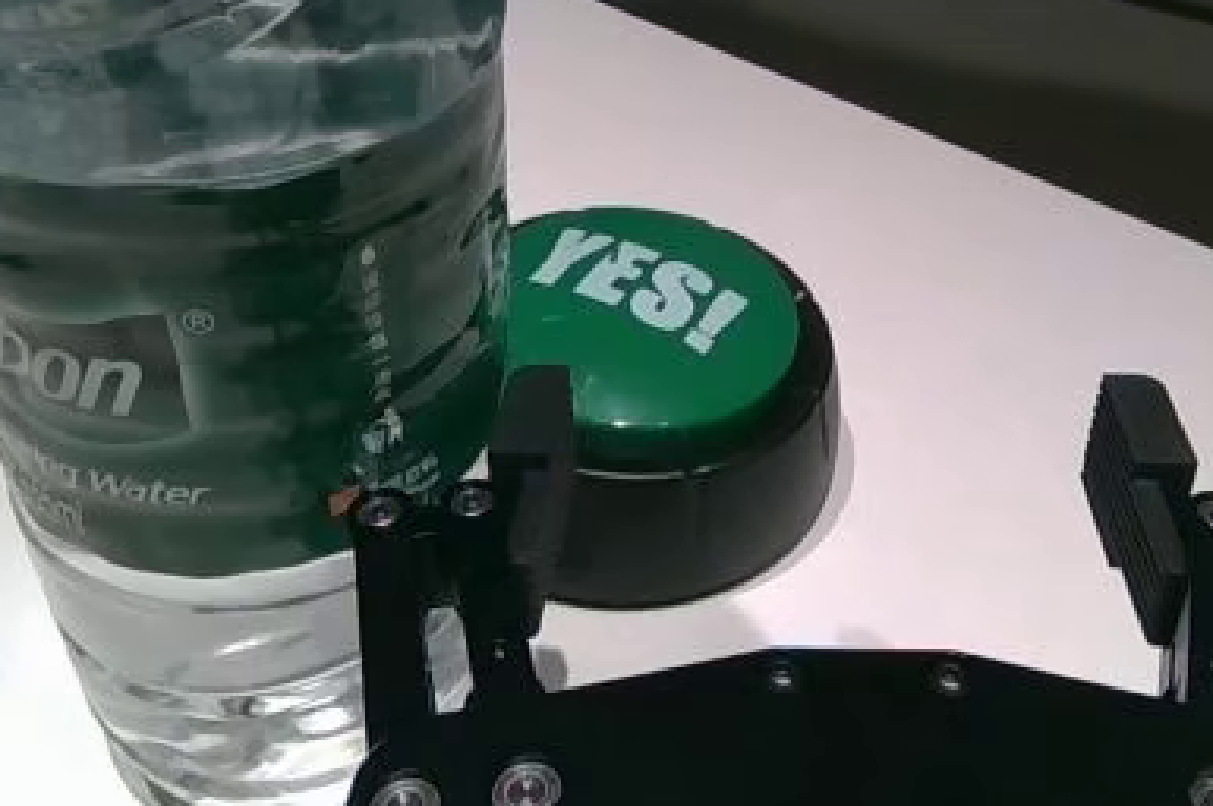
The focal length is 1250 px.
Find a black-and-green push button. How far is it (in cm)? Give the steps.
Location: (691, 341)
Edges: (647, 212), (710, 594)
Apparent size = sqrt((710 - 647)**2 + (594 - 212)**2) = 387 px
True size ~ 8.3 cm
Depth = focal length * true size / apparent size = 1250 * 8.3 / 387 = 26.8 cm
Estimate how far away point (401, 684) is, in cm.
12.6
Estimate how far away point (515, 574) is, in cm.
14.3
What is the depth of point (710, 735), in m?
0.107
